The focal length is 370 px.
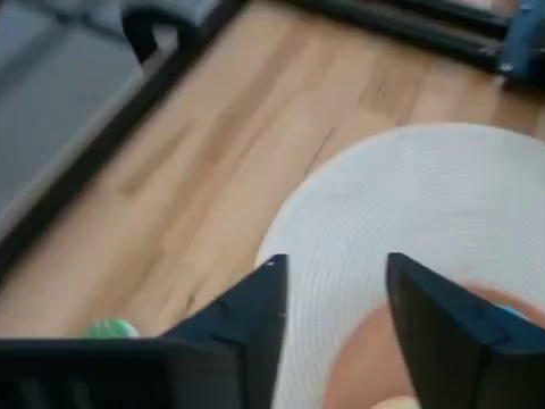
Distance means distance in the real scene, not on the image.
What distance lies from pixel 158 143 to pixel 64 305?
0.163 m

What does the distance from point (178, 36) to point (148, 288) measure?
0.900 ft

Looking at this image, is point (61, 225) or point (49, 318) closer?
point (49, 318)

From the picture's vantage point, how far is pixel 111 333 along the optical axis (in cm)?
27.5

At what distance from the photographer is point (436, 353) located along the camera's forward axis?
0.234 ft

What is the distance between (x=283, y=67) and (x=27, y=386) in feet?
1.335

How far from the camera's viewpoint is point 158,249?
31.9 cm

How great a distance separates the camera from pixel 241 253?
30.9 cm

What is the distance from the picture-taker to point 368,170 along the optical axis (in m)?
0.332

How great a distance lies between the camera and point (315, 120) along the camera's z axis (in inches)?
14.46

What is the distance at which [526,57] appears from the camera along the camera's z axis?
34.7cm

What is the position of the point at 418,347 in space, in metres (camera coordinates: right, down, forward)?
(0.033, 0.032, 0.080)

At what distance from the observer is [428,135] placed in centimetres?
34.3

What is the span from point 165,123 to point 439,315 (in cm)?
35.9

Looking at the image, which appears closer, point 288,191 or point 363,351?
point 363,351

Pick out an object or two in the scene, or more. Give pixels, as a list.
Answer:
- tiny green donut [111,330]

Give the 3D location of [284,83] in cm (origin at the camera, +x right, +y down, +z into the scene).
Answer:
(1.4, -12.9, 39.5)

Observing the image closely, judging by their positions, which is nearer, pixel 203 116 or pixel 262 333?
pixel 262 333
